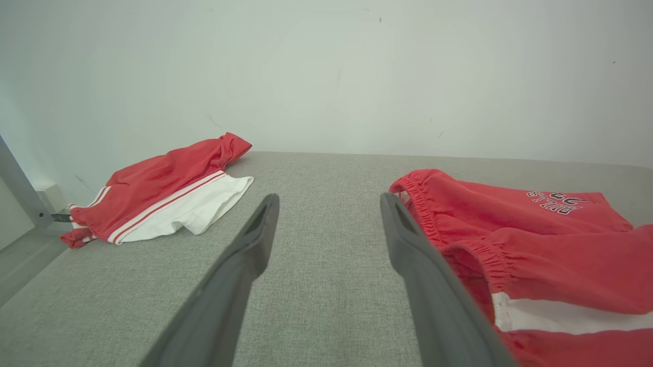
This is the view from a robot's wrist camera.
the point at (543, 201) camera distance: 31.5cm
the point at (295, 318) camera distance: 19.8cm
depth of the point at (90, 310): 20.2cm
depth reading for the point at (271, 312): 20.2cm
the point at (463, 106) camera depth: 59.5cm
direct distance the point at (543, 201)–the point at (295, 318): 34.0cm
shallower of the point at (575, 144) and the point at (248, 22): the point at (248, 22)
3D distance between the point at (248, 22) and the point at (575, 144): 86.7cm
